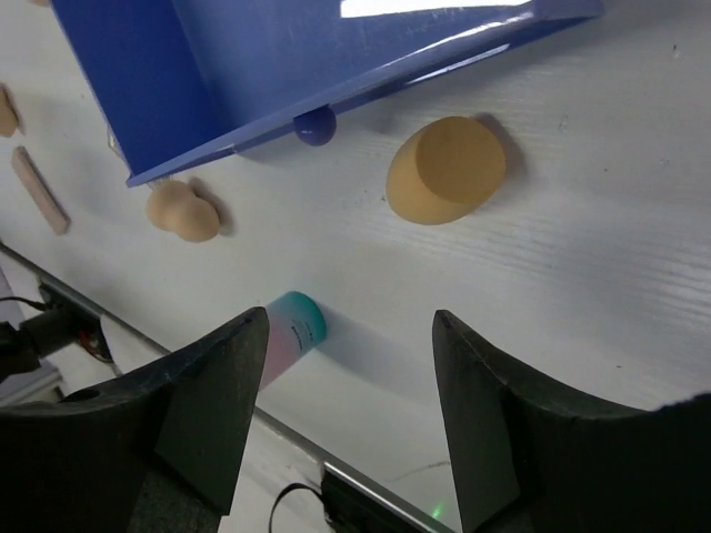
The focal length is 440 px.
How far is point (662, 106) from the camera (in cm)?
14.6
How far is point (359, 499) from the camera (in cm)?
37.2
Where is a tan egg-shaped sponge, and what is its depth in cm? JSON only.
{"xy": [448, 169], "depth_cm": 16.9}
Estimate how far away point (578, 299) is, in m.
0.191
